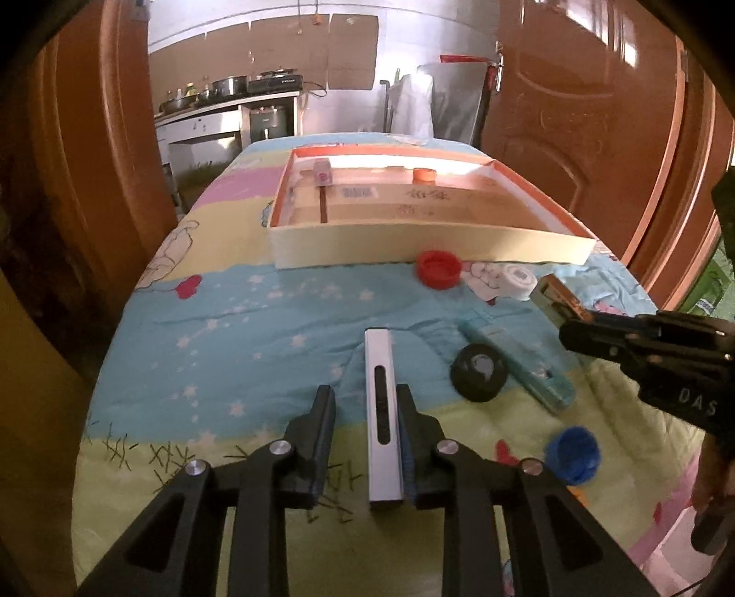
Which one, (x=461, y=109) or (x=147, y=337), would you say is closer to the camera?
(x=147, y=337)

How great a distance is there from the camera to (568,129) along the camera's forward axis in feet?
1.596

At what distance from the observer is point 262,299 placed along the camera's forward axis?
0.166m

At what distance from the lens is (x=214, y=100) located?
3.483 ft

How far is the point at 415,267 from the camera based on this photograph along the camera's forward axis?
7.69 inches

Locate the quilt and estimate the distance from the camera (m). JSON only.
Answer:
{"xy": [239, 349], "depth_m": 0.140}

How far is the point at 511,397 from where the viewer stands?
13.0cm

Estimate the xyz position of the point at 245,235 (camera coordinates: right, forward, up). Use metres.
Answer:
(-0.101, 0.216, 0.072)

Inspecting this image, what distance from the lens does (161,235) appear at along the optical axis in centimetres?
21.4

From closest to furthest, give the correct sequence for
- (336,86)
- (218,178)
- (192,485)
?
1. (192,485)
2. (218,178)
3. (336,86)

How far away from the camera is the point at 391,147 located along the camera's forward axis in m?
0.328

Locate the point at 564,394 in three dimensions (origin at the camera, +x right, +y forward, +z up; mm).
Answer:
(106, 118, -39)

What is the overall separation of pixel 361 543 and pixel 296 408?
0.067 metres

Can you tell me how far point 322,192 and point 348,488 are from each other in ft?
0.858

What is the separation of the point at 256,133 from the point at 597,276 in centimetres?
181.2

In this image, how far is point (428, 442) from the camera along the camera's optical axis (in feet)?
0.264

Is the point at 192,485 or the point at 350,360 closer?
the point at 192,485

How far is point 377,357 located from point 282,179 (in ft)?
0.650
